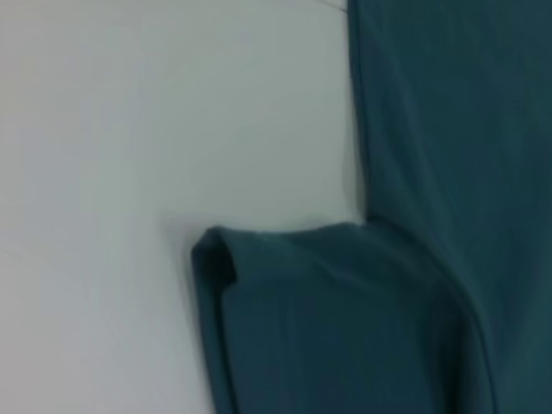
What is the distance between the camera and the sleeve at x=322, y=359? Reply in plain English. The sleeve at x=322, y=359 has a depth from the camera of 0.246 m.
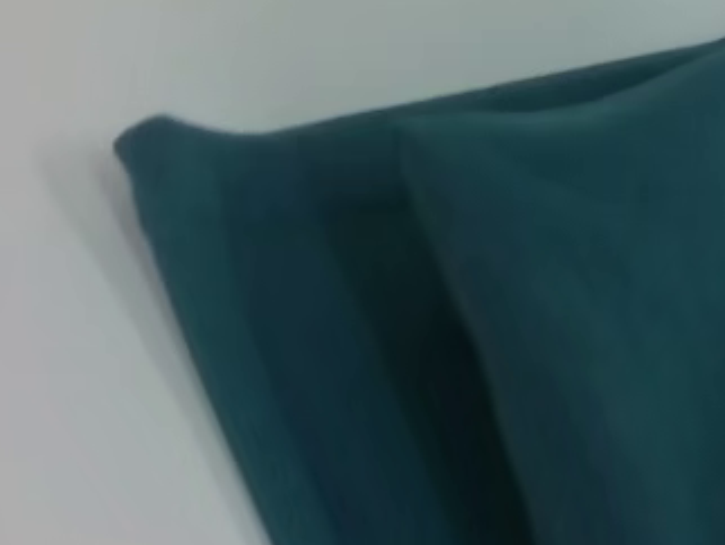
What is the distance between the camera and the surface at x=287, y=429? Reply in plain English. The surface at x=287, y=429 has a depth from the camera of 0.250 m.
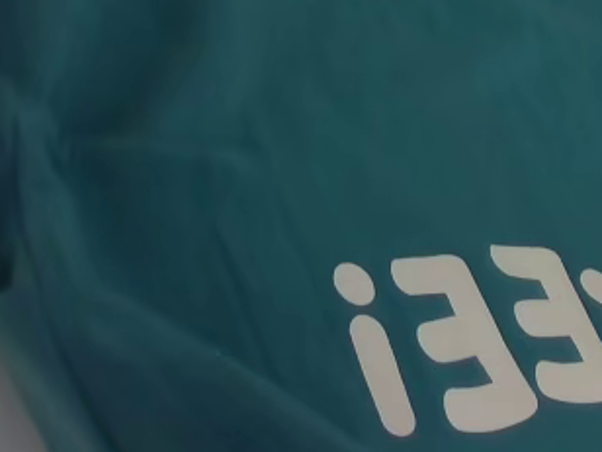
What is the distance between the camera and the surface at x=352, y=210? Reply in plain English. The surface at x=352, y=210 has a depth from the camera of 0.343 m.
